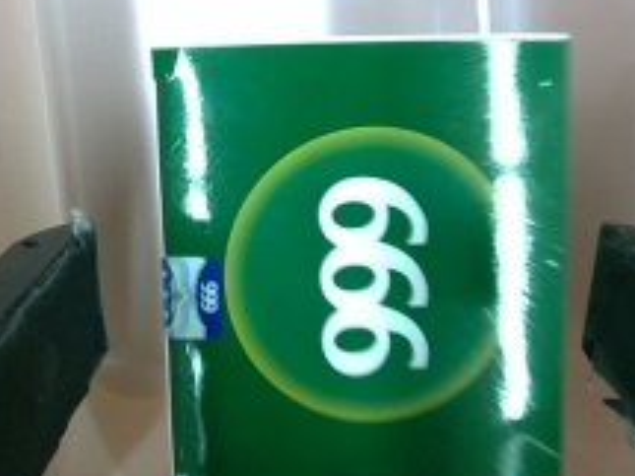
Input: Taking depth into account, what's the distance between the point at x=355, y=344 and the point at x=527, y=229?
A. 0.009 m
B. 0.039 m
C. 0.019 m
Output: B
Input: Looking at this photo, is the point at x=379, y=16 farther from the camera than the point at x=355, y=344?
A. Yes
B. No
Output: A
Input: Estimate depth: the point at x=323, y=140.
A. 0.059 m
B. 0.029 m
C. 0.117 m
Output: C
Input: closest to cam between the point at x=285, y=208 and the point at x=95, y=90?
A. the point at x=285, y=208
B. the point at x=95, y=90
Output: A
